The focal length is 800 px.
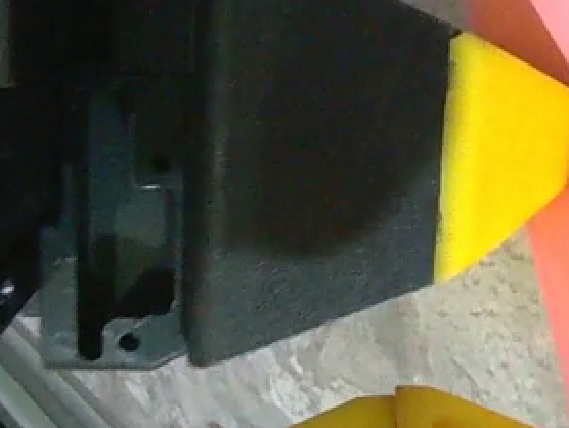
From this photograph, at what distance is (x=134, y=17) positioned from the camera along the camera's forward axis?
4.09 inches

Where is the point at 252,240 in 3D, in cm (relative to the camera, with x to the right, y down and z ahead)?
(-0.4, 0.3, 10.7)

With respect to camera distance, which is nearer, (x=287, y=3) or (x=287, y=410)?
(x=287, y=3)

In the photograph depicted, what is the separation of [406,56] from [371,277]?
0.099ft

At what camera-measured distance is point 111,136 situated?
112mm

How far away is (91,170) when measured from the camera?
0.113 m

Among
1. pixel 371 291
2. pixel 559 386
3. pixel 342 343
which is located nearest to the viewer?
pixel 371 291

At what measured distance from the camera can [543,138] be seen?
120 mm

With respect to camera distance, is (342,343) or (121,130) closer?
(121,130)

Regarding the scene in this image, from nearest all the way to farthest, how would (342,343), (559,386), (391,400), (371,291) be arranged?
(391,400)
(371,291)
(559,386)
(342,343)

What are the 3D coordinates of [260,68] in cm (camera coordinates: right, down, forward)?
(-0.3, -1.9, 10.2)

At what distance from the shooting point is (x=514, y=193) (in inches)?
4.60

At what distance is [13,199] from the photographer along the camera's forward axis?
0.306 ft

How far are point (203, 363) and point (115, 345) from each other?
0.014 m

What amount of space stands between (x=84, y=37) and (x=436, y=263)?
5.5cm

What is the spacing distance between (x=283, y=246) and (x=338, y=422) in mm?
29

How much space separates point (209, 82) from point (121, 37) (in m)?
0.013

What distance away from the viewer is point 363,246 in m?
0.108

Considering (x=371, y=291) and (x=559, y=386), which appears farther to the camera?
(x=559, y=386)

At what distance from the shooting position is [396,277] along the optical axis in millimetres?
110

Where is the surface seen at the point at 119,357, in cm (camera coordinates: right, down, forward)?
(-2.2, 2.0, 11.7)

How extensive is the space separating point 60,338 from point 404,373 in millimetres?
80

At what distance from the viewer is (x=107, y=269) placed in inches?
4.61
